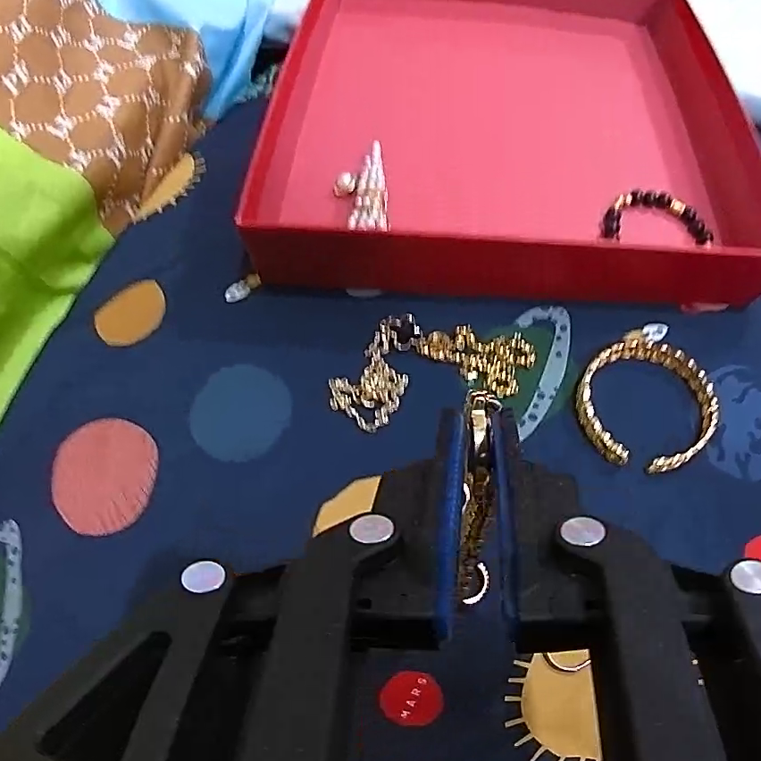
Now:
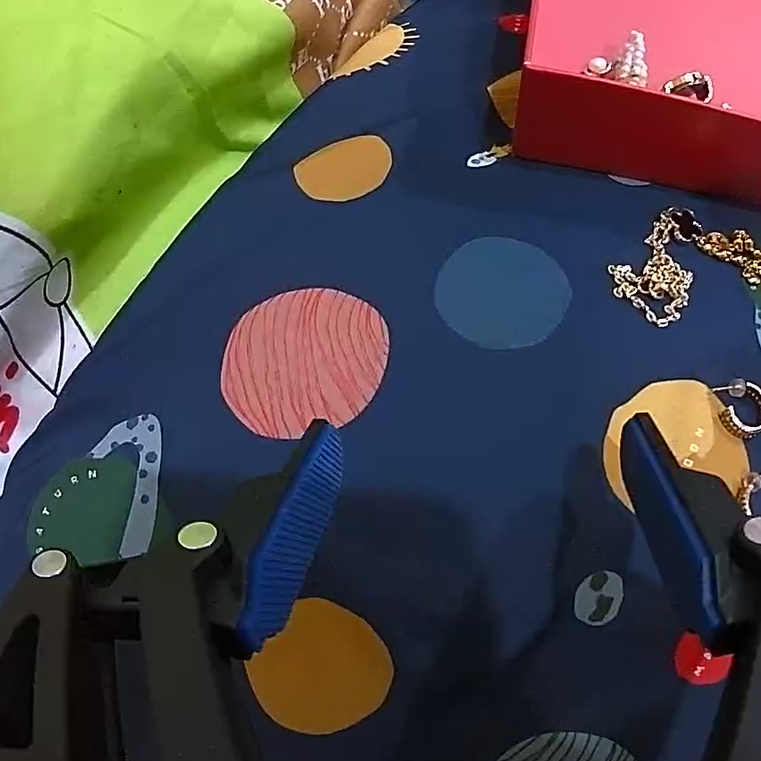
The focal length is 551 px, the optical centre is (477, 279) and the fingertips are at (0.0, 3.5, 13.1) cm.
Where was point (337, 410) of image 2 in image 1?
[124, 513]
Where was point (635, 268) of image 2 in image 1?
[352, 379]
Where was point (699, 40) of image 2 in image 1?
[455, 133]
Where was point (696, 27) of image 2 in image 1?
[454, 119]
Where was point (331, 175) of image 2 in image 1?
[121, 321]
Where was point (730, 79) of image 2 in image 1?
[479, 172]
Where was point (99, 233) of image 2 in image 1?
out of view
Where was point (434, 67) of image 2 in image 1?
[210, 202]
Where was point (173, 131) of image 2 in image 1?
[4, 298]
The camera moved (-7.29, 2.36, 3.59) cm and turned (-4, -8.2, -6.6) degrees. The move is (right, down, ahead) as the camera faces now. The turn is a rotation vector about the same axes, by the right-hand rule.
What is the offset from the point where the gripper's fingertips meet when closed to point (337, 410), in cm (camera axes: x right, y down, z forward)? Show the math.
Same point in image 1: (124, 513)
Lens distortion: too large to triangulate
Estimated depth ≈ 13.8 cm
Right of the camera ≈ -3.7 cm
Down from the camera ≈ 3.4 cm
Offset = (right, down, depth) − fingertips = (-3.7, 3.4, 13.8) − (0.0, 3.5, 13.1) = (-3.7, -0.1, 0.7) cm
Between the fingers? maybe
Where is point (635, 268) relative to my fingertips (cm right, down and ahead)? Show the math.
Same point in image 1: (352, 379)
Lens distortion: small
Corrected for the turn = (352, 379) rotated by (4, 8.2, 6.6) degrees = (425, 328)
Parallax in x = 425 − 635 = -210 px
Pixels from centre = 425 − 477 = -52 px
Depth = (focal length × move right − pixels from centre × move ahead) ÷ parallax = (551 × (-7.29) − (-52) × 3.59) ÷ (-210) = (-4016.79 − (-186.68)) ÷ (-210) = -3830.11 ÷ (-210) = 18.2 cm
Right of the camera ≈ 5.4 cm
Down from the camera ≈ -0.4 cm
Offset = (right, down, depth) − fingertips = (5.4, -0.4, 18.2) − (0.0, 3.5, 13.1) = (5.4, -3.9, 5.1) cm
Between the fingers? no
